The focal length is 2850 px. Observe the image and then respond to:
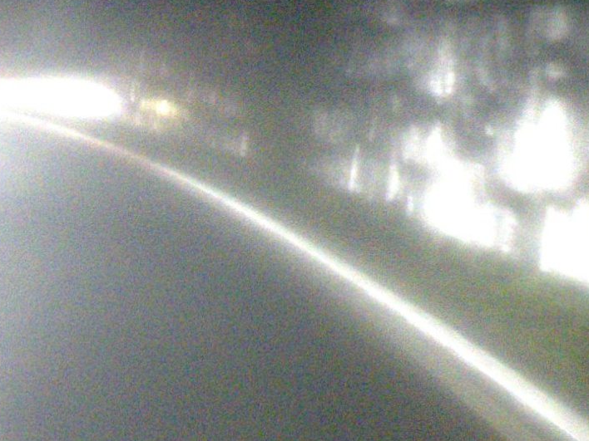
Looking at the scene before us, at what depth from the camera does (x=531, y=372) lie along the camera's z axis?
13256mm

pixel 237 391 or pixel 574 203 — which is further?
pixel 574 203

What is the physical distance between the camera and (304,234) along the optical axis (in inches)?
952

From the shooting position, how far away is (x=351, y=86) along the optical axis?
31.7 m

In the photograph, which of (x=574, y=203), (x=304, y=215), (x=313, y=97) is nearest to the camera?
(x=574, y=203)

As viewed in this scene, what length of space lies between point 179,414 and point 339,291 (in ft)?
19.6

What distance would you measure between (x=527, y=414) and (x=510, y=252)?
733 centimetres

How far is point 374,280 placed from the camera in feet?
62.5

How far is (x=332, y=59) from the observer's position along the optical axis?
108 ft

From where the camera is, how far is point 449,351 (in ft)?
49.0

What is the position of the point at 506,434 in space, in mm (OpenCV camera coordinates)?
(862, 869, 11720)

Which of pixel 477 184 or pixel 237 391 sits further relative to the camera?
pixel 477 184

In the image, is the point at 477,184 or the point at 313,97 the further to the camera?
the point at 313,97

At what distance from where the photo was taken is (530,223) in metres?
19.5

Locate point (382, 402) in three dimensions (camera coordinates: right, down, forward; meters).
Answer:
(0.39, 0.81, 12.79)

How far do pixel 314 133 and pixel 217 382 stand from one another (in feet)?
65.8

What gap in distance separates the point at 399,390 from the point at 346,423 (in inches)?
46.5

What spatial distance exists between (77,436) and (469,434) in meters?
1.63

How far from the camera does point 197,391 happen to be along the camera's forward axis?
12.7m

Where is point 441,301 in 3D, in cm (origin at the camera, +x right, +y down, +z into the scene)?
(87, 47, 1703)

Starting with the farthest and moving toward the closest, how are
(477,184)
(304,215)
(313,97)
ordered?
1. (313,97)
2. (304,215)
3. (477,184)

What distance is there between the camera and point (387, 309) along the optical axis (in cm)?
1754

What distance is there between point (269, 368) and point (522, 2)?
7917 mm
